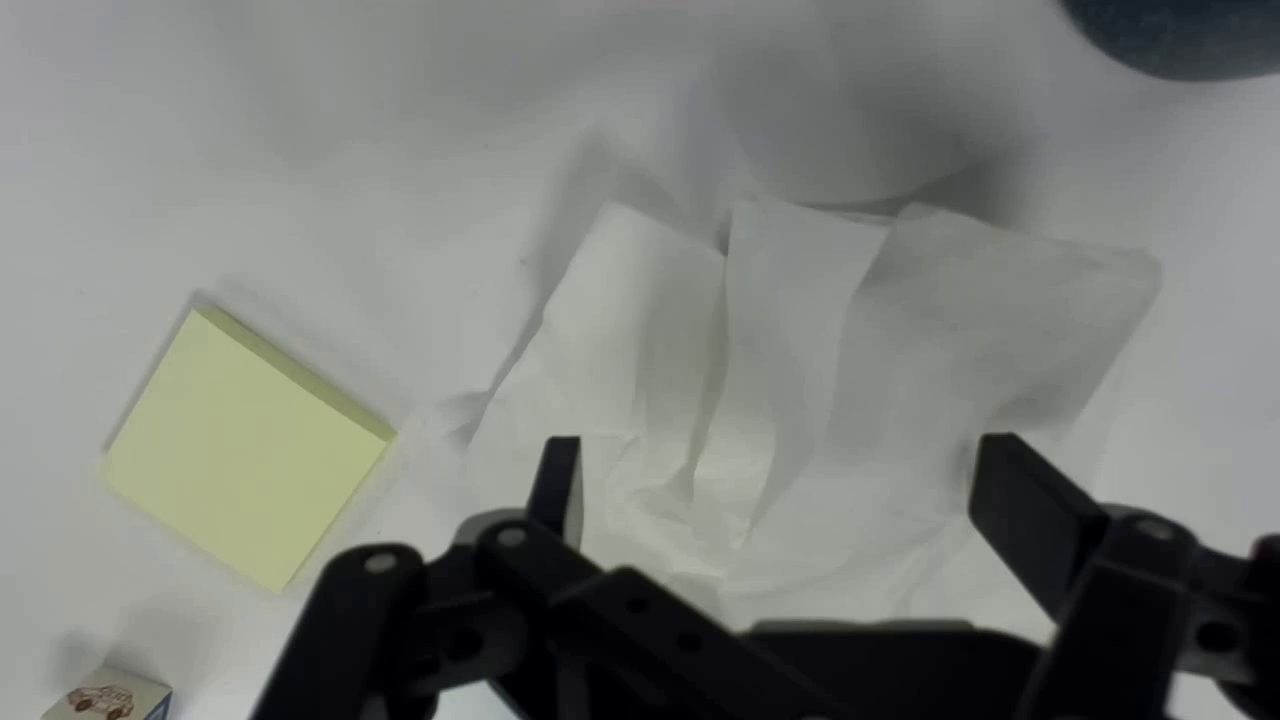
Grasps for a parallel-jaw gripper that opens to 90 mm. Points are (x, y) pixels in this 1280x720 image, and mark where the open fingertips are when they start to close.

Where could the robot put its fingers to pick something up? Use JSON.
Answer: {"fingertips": [[141, 379], [355, 521]]}

